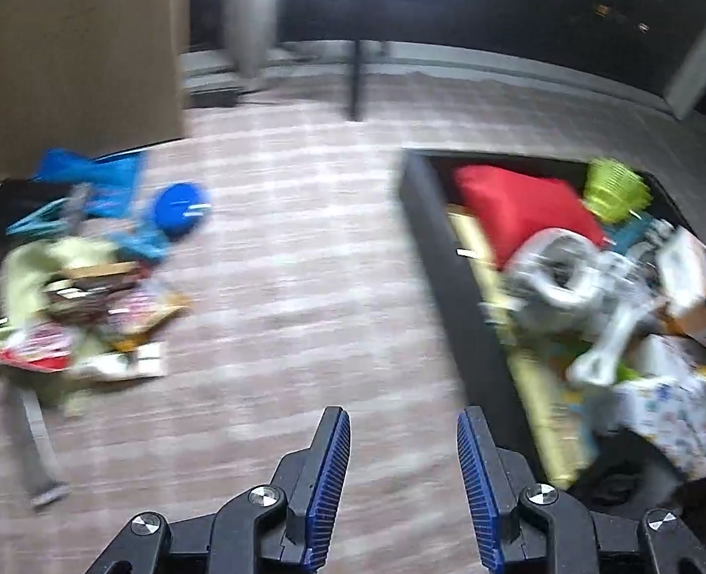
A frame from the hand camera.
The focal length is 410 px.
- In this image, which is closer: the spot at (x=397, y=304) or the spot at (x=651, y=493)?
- The spot at (x=651, y=493)
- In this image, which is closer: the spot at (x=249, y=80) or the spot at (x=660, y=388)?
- The spot at (x=660, y=388)
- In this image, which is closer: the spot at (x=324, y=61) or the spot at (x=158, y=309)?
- The spot at (x=158, y=309)
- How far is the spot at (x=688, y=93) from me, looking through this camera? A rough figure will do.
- 590 millimetres
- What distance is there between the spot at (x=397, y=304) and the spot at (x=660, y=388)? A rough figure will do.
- 190 millimetres
